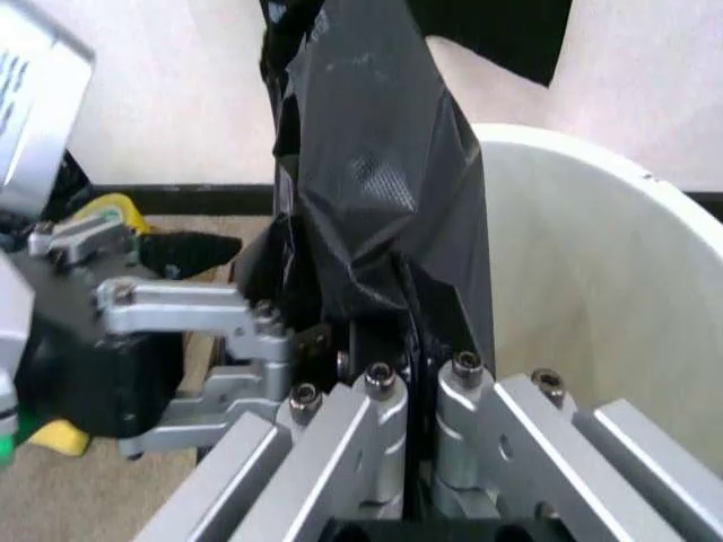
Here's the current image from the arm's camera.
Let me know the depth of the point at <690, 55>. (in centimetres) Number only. 35.3
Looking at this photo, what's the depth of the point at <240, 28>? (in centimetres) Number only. 43.3
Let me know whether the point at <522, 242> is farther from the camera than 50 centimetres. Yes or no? No.
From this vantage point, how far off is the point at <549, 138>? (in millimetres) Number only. 223
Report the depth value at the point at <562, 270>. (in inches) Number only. 10.0
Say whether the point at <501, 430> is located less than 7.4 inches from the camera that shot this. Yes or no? Yes.
